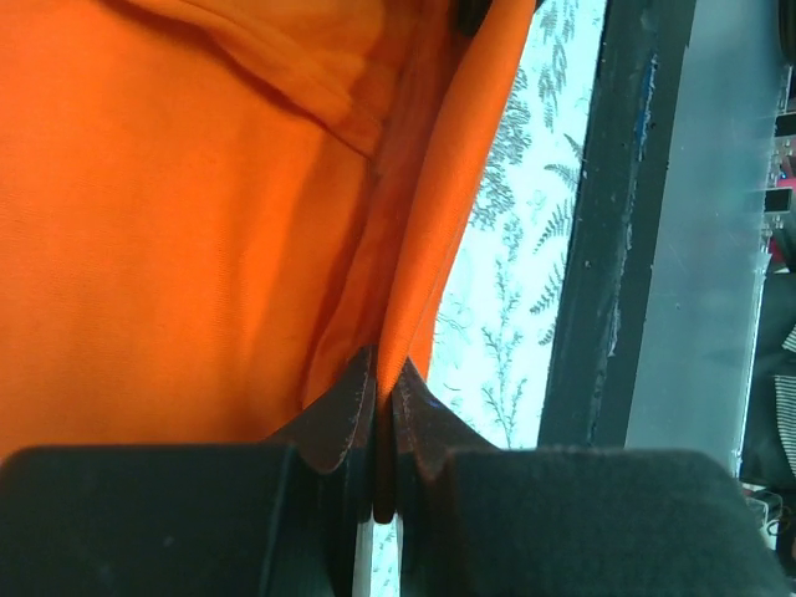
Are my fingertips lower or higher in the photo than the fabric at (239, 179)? lower
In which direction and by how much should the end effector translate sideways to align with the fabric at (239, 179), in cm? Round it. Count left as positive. 4
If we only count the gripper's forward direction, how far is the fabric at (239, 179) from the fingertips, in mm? 24
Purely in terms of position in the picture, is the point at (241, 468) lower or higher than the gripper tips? lower
